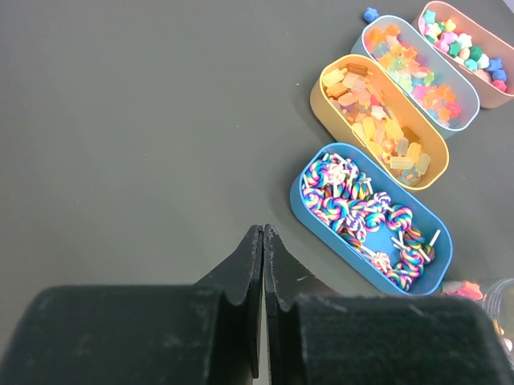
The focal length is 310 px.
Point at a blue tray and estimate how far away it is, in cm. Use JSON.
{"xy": [379, 241], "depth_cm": 37.0}
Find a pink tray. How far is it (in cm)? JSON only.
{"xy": [495, 47], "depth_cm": 49.1}
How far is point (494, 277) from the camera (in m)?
0.40
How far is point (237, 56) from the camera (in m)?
0.41
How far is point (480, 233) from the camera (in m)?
0.42
